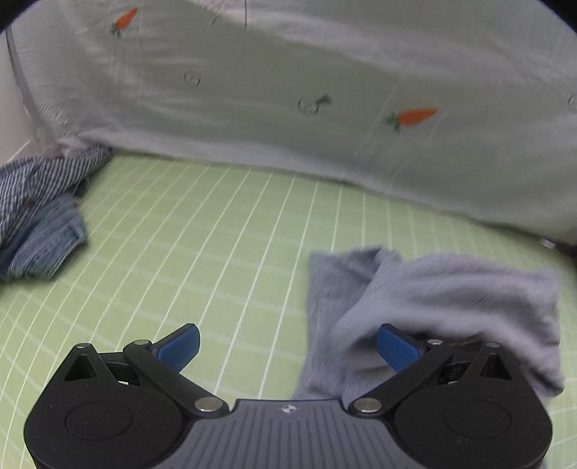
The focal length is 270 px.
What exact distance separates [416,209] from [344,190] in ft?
0.391

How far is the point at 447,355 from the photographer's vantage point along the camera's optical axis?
8.0 centimetres

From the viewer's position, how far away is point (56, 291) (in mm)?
251

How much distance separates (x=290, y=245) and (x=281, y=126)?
18.4 centimetres

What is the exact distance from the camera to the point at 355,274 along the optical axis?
0.946 feet

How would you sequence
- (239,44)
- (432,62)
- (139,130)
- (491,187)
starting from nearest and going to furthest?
(432,62)
(239,44)
(491,187)
(139,130)

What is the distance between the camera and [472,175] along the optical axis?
0.327m

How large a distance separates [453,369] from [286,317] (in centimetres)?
19.3

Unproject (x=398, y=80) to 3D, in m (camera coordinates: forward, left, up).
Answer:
(0.248, -0.131, 0.215)

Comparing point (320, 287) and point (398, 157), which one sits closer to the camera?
point (320, 287)

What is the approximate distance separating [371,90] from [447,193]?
0.682 feet

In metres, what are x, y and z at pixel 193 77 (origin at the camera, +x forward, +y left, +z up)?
(0.316, 0.142, 0.275)

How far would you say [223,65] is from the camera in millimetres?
289

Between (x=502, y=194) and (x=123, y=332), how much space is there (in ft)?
1.839

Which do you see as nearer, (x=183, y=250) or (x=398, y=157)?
(x=183, y=250)

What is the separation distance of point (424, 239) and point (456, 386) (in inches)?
12.87

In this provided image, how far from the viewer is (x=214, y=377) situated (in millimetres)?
217

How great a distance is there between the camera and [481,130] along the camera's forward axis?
258 millimetres

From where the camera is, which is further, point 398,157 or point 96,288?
point 398,157

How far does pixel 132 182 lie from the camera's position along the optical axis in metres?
0.397

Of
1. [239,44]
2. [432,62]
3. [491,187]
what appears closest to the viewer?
[432,62]

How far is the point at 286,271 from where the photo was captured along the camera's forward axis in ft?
0.974

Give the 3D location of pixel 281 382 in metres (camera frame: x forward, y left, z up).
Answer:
(0.220, 0.006, -0.104)
